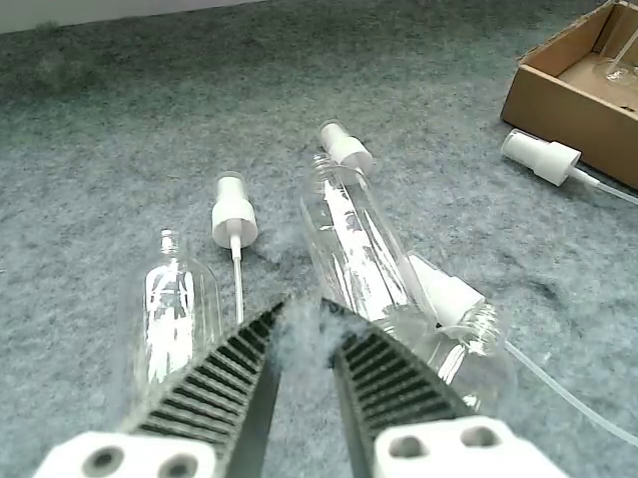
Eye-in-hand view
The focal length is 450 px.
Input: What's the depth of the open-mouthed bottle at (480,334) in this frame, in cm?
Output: 18.1 centimeters
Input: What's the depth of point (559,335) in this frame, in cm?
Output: 21.4 centimeters
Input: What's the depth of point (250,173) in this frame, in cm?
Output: 27.3 centimeters
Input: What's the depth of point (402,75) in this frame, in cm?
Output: 34.8 centimeters
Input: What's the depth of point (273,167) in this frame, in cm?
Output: 27.7 centimeters
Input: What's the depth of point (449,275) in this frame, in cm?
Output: 23.3 centimeters
